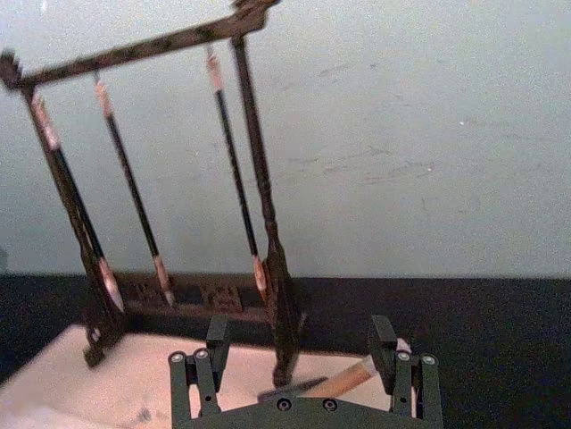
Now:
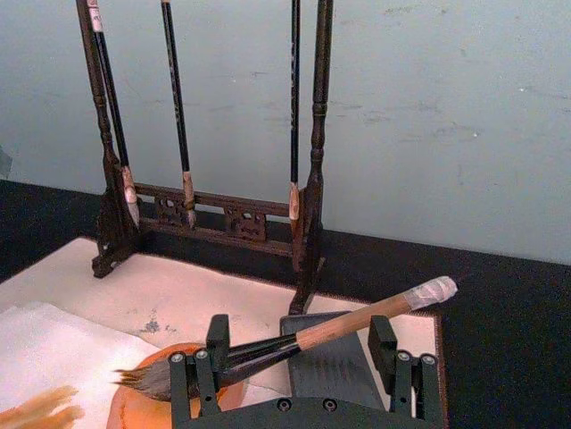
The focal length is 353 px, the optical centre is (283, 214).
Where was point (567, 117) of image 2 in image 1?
[510, 141]
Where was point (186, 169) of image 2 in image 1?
[156, 254]
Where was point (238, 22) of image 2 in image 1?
[190, 101]
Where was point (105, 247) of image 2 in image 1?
[94, 336]
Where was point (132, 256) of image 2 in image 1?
[123, 338]
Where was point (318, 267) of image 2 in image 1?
[298, 326]
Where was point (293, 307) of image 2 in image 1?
[277, 374]
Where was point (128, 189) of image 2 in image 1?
[108, 279]
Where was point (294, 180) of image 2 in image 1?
[255, 253]
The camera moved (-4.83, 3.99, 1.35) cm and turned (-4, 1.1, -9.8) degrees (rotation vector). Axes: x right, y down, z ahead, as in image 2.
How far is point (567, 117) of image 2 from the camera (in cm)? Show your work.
Same point in image 1: (510, 141)
Lens distortion: small
With the camera's turn undone = (510, 141) rotated by (4, -1.1, 9.8) degrees = (515, 156)
Shift in x = 515 − 567 = -52 px
Pixels from centre = 515 − 283 = 232 px
Depth = (focal length × move right − pixels from centre × move ahead) / shift = (353 × (-4.83) − 232 × 1.35) / (-52) = (-1704.99 − 313.2) / (-52) = -2018.19 / (-52) = 38.8 cm
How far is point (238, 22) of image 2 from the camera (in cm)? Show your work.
Same point in image 1: (190, 101)
Lens distortion: small
With the camera's turn undone = (190, 101) rotated by (4, -1.1, 9.8) degrees = (204, 57)
Shift in y = 57 − 22 = 35 px
Pixels from centre = 57 − 214 = -157 px
Depth = (focal length × move down − pixels from centre × move ahead) / shift = (353 × 3.99 − (-157) × 1.35) / 35 = (1408.47 − (-211.95)) / 35 = 1620.42 / 35 = 46.3 cm
